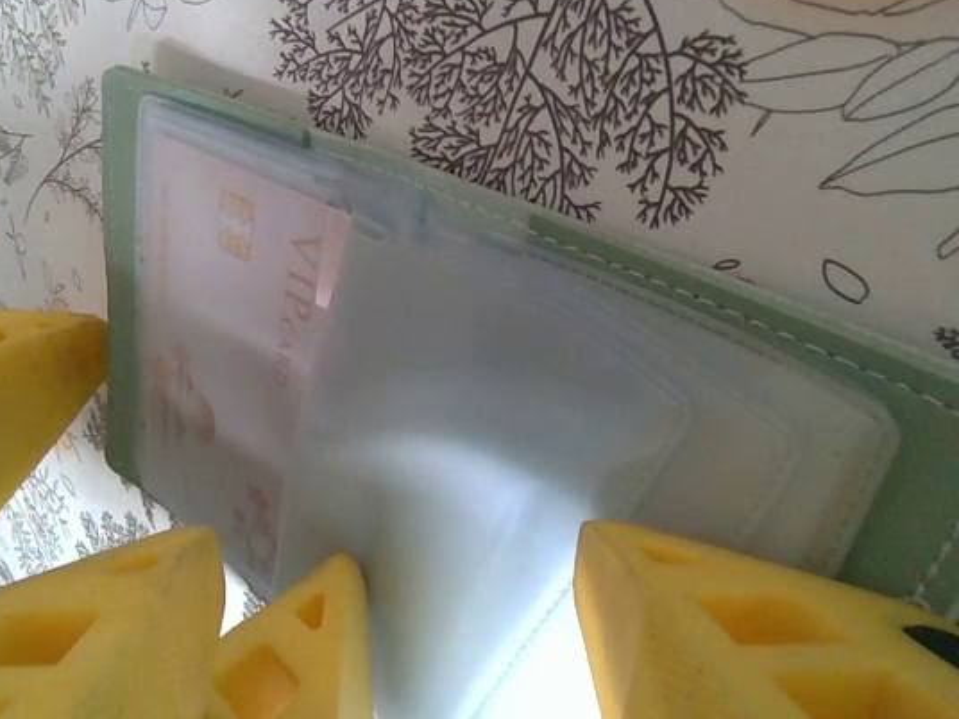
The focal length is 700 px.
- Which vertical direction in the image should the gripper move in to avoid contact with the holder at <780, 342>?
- Down
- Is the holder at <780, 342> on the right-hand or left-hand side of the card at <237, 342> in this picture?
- Right
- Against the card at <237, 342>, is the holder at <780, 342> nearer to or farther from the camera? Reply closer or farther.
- Closer
